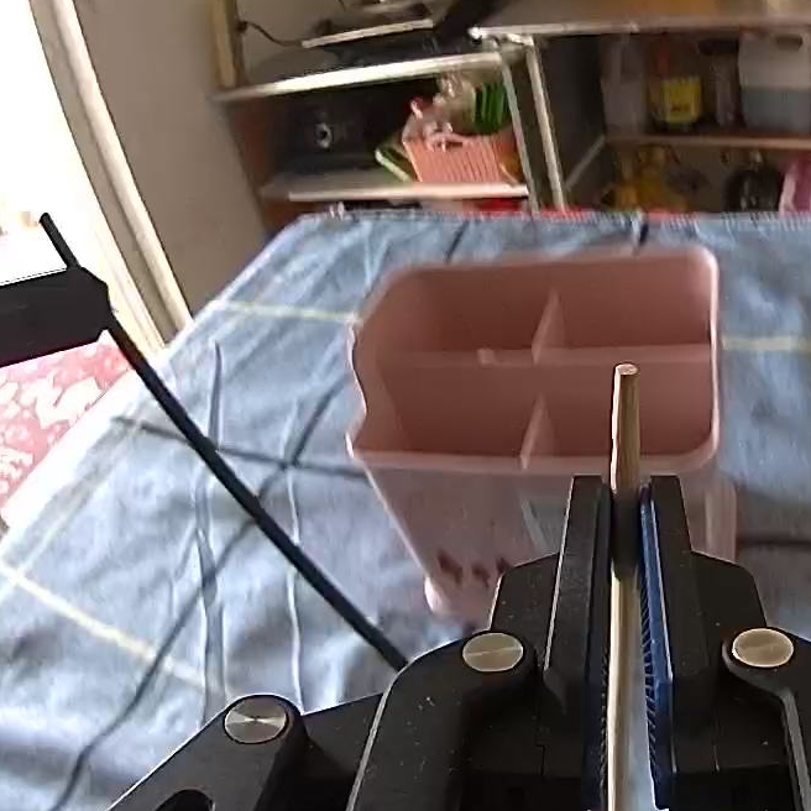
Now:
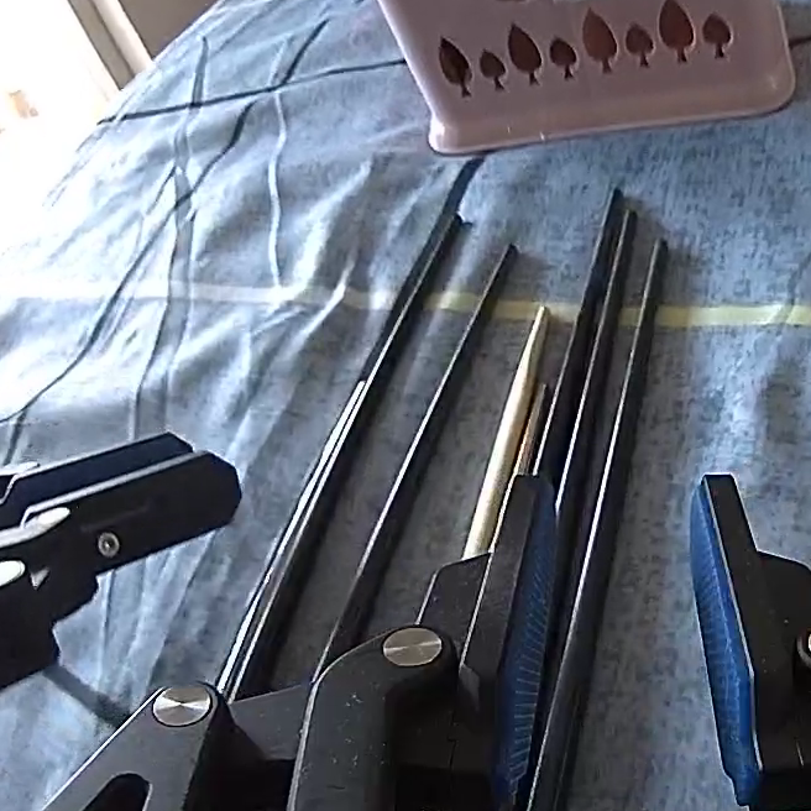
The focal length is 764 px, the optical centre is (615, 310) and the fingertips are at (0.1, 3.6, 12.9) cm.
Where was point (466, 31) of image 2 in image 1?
[460, 549]
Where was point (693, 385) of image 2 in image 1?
out of view
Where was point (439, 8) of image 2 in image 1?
[439, 532]
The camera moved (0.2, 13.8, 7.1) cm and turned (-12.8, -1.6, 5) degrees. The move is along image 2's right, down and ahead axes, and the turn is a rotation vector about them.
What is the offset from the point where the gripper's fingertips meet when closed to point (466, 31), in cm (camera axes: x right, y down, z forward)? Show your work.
Same point in image 1: (460, 549)
Lens distortion: too large to triangulate
Depth ≈ 25.9 cm
Right of the camera ≈ -5.4 cm
Down from the camera ≈ -10.1 cm
Offset = (right, down, depth) − fingertips = (-5.4, -10.1, 25.9) − (0.1, 3.6, 12.9) = (-5.5, -13.7, 13.0) cm
Between the fingers? no
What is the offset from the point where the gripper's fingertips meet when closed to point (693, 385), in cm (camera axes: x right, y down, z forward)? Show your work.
Same point in image 1: out of view, so can't triangulate
Depth ≈ 19.3 cm
Right of the camera = (x − centre x) × depth ÷ focal length = (693 − 615) × 19.3 ÷ 764 = 2.0 cm
Down from the camera = (y − centre y) × depth ÷ focal length = (385 − 310) × 19.3 ÷ 764 = 1.9 cm
Offset = (right, down, depth) − fingertips = (2.0, 1.9, 19.3) − (0.1, 3.6, 12.9) = (1.9, -1.7, 6.4) cm
Between the fingers? no
